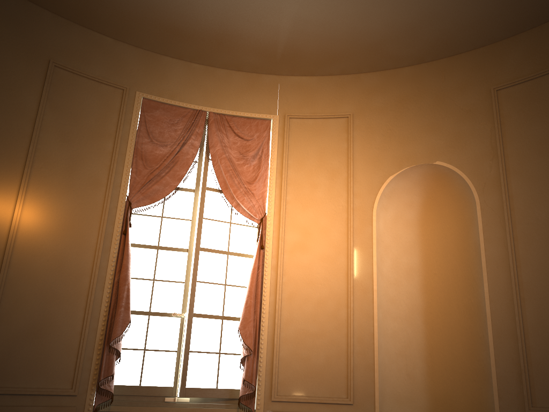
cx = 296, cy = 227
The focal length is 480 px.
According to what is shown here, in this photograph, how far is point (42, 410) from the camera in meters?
3.55

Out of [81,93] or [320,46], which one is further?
[320,46]

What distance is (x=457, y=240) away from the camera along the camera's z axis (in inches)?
179

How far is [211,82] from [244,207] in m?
1.42

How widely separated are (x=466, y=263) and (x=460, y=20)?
2192 millimetres

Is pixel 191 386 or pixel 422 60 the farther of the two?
pixel 422 60

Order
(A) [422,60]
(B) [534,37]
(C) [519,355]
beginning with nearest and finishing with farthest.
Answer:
(C) [519,355] → (B) [534,37] → (A) [422,60]

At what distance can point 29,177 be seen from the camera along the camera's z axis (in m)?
3.92

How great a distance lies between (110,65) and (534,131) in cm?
393

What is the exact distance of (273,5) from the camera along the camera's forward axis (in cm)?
417

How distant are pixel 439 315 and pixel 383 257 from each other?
29.7 inches

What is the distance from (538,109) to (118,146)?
12.3 ft

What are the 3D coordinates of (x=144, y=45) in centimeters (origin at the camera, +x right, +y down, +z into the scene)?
(-151, -182, 474)

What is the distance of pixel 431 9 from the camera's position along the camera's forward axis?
416cm

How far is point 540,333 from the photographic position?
363cm

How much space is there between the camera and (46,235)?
3896 mm

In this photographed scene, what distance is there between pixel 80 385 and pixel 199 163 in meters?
2.32

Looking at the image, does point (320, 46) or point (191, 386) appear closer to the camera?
point (191, 386)

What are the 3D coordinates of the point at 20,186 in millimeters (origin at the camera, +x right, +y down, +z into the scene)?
(-2244, -333, 3860)

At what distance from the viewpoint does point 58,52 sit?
4.30 meters

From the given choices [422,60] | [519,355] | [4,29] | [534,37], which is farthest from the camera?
[422,60]

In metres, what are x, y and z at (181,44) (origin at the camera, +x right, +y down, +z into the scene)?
(-1.14, -1.81, 4.70)

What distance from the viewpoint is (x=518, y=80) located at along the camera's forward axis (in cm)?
426
